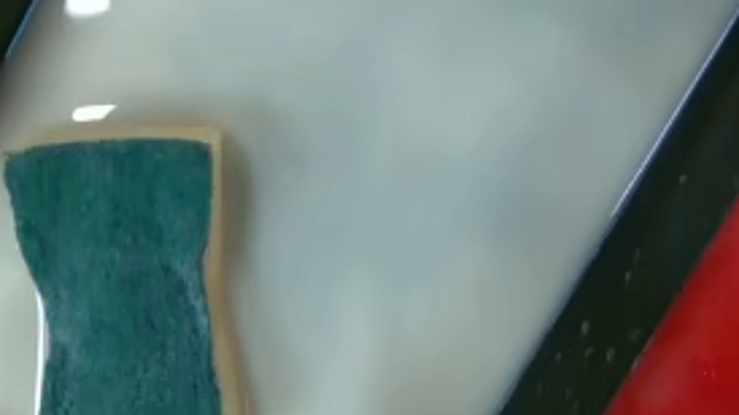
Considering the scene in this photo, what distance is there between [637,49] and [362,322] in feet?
0.349

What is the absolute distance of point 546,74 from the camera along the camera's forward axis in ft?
0.797

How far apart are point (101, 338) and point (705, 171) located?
6.20 inches

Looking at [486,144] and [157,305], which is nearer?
[157,305]

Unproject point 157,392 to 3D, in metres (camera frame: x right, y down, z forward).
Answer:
(-0.054, 0.047, 0.222)

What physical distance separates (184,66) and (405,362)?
104 mm

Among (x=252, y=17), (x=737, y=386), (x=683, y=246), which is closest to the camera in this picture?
(x=683, y=246)

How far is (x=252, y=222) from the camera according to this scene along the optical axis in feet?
0.806

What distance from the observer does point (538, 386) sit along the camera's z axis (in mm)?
245

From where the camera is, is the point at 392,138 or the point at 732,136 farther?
the point at 392,138

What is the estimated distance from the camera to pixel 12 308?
0.245 meters

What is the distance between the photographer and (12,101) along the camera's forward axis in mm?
237

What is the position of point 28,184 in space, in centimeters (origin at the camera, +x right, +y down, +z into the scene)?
(-8.6, -0.6, 21.3)

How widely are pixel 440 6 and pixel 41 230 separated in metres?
0.121

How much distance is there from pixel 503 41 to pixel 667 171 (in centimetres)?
5.5

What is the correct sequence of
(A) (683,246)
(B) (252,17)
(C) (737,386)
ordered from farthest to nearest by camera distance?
1. (C) (737,386)
2. (B) (252,17)
3. (A) (683,246)

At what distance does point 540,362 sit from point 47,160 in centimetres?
14.3

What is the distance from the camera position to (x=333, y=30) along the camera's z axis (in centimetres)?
23.9

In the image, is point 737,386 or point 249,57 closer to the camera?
point 249,57

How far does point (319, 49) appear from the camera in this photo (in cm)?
24.0

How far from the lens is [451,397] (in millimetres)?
255

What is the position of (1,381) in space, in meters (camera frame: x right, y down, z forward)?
(-0.107, 0.051, 0.248)

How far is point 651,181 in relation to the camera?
0.242 metres
